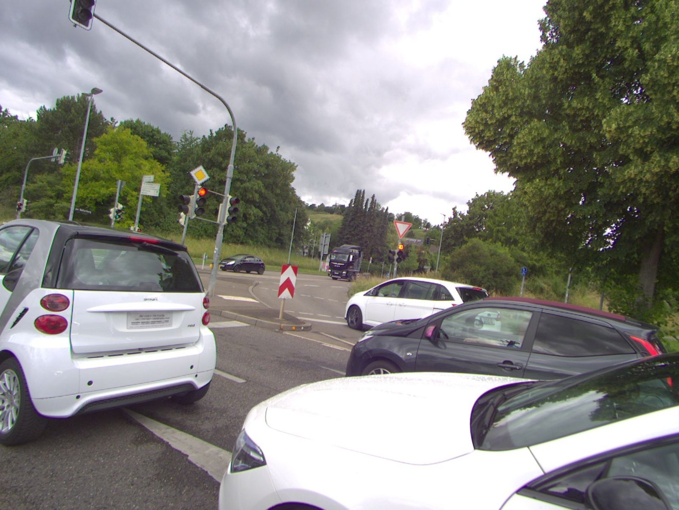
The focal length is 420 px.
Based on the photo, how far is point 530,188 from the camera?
9.90 meters

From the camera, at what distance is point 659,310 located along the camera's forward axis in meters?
10.4

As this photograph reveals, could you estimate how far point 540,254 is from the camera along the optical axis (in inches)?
499

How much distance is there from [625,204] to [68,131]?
55.8 metres

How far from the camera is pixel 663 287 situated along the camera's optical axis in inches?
492

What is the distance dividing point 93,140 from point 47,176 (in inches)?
242

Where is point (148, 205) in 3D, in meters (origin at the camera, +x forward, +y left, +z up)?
(51.79, 23.12, 5.66)

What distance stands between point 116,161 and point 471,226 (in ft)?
136

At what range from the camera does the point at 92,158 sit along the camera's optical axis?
50455 mm

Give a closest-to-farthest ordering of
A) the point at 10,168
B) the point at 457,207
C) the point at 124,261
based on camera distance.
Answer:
the point at 124,261
the point at 457,207
the point at 10,168

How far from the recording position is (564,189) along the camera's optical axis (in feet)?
32.3

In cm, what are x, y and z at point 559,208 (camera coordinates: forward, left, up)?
(1041, -556, 112)

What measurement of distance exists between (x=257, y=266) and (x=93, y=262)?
31.5 metres

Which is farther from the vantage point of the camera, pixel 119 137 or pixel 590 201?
pixel 119 137

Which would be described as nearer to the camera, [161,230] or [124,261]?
[124,261]

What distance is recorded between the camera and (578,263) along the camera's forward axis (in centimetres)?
1234

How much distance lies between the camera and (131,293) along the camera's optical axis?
3.29 m

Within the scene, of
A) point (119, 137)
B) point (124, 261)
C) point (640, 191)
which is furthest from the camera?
point (119, 137)

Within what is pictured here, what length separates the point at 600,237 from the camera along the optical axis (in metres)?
10.8

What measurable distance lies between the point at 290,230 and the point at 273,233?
3291 mm

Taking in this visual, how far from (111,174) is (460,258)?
39.5 meters

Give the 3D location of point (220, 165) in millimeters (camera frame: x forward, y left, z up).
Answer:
(58606, 16289, 11837)

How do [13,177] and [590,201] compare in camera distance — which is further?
[13,177]
